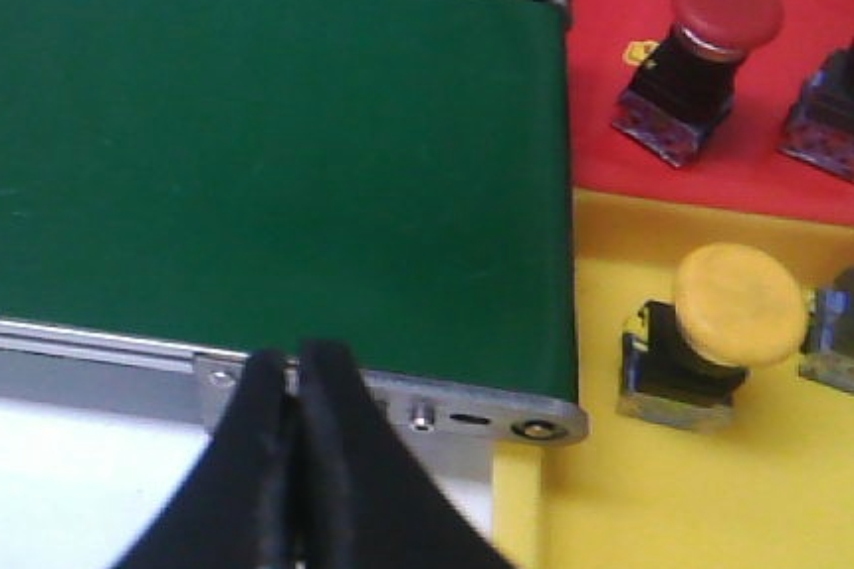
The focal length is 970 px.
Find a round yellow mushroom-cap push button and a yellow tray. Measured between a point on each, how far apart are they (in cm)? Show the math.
Round yellow mushroom-cap push button: at (738, 300), depth ≈ 28.4 cm
Yellow tray: at (767, 536), depth ≈ 32.2 cm
Difference across the image ≈ 8.7 cm
Depth difference = 32.2 - 28.4 = 3.8 cm
Straight-line distance = √(difference across the image² + depth difference²) = √(8.7² + 3.8²) = 9.5 cm
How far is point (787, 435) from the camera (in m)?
0.34
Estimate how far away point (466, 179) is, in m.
0.31
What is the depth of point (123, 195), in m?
0.31
